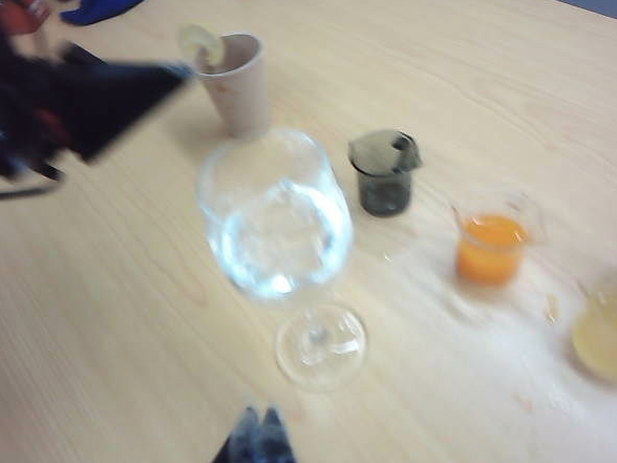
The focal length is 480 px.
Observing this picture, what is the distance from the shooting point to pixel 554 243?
403 mm

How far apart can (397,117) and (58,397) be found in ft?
1.39

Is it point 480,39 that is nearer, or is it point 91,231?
point 91,231

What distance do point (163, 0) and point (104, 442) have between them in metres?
0.69

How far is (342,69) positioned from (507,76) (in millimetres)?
191

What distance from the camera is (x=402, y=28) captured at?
2.058 feet

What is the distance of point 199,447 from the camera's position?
13.75 inches

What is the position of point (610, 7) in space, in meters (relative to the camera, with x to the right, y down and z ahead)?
(0.368, -0.272, 0.581)

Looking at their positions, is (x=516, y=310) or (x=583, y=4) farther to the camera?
(x=583, y=4)

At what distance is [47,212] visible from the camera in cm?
52.7

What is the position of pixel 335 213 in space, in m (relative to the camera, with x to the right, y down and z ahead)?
(0.014, -0.009, 0.248)

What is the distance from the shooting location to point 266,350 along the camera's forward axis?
0.39 metres

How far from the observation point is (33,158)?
0.887ft

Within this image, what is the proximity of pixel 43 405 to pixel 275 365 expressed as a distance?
0.632ft

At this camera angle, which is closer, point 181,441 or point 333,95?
point 181,441

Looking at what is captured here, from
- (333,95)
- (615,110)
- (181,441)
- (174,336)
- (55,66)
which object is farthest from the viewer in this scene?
(333,95)

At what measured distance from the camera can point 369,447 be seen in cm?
33.1

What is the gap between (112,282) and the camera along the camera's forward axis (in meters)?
0.45

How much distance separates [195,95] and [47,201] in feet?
0.72

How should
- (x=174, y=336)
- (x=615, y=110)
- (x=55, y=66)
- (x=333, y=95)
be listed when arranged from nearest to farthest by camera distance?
1. (x=55, y=66)
2. (x=174, y=336)
3. (x=615, y=110)
4. (x=333, y=95)

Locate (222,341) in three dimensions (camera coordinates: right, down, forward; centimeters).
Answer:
(-7.1, 9.2, 39.8)

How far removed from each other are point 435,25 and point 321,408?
1.650 feet

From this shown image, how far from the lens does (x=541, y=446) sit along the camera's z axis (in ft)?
1.03
